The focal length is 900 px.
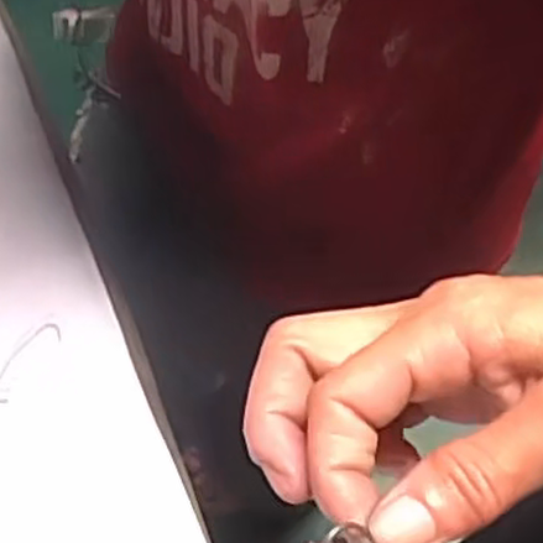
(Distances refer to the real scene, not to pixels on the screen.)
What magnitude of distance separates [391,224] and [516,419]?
310 millimetres

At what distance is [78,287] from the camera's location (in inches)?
18.94

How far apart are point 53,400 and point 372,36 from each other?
23.7 centimetres

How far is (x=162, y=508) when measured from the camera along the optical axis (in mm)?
418

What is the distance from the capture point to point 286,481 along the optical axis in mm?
232

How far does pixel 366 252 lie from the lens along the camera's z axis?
53.6 centimetres

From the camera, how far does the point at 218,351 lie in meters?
0.737

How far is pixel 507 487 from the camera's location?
209mm

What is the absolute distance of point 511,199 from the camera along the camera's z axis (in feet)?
1.724

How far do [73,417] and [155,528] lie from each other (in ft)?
0.231

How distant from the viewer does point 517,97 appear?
0.468 m

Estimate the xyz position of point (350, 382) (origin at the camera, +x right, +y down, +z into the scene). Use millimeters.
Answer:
(20, 28, 225)

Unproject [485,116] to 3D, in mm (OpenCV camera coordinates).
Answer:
(110, -80, 471)

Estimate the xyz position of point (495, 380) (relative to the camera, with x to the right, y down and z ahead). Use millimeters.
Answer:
(55, 27, 223)

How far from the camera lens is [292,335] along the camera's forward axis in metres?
0.248
